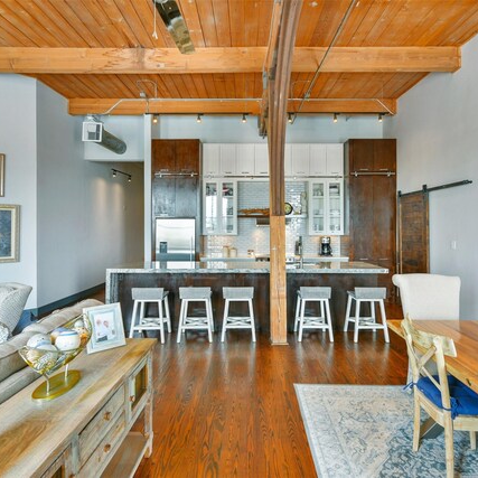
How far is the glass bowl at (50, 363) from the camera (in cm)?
128.4
